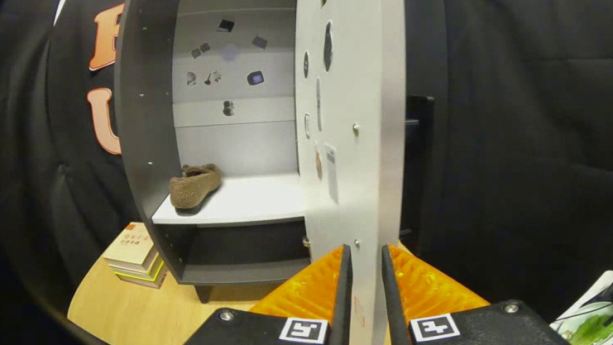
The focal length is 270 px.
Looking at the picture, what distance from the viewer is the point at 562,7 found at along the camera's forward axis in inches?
14.35

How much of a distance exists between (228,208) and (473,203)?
2.972ft

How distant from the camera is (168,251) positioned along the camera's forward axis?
54.4 centimetres

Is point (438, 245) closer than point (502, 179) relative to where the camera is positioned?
No

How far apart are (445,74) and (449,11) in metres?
0.306

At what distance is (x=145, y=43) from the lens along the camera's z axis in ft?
1.457

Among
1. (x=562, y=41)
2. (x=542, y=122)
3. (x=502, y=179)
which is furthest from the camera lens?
(x=502, y=179)

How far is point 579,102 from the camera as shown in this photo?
44.2 cm

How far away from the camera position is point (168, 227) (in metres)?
0.584

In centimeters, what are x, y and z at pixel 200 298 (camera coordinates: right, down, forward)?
(-29.9, 39.0, 61.4)

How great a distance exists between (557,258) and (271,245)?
92.0cm

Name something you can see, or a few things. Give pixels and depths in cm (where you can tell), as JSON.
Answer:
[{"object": "white shelf", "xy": [246, 203], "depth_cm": 56.4}, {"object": "single brown shoe", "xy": [193, 186], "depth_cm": 51.3}, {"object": "shoe cabinet door", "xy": [353, 74]}, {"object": "wooden table", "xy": [155, 315]}]

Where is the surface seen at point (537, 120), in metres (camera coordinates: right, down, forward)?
(0.710, -0.163, 0.603)

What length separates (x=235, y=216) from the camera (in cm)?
51.2

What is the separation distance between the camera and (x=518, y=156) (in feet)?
2.305

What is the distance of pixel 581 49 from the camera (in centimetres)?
37.0

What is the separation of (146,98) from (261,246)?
49.4 centimetres
